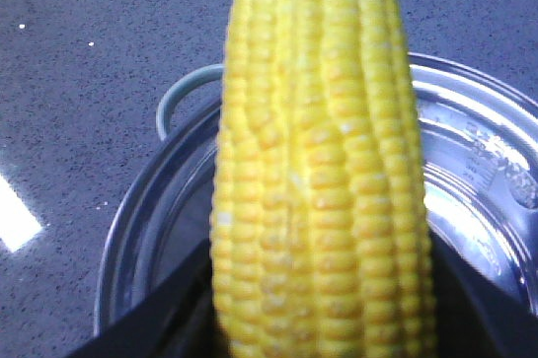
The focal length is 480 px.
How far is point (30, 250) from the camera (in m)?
0.375
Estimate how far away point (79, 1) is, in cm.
53.5
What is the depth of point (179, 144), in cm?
25.7
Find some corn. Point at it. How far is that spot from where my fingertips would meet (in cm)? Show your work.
Where the fingertips would meet: pixel (323, 272), depth ~ 11.7 cm
Corn: pixel (324, 299), depth ~ 8.1 cm
Forward = object depth - fingertip depth = 8.1 - 11.7 = -3.6 cm
Right of the fingertips ~ -0.1 cm
Down from the fingertips ~ -0.5 cm
Distance = sqrt(forward**2 + right**2 + down**2) = sqrt((-3.6)**2 + (-0.1)**2 + (-0.5)**2) = 3.6 cm
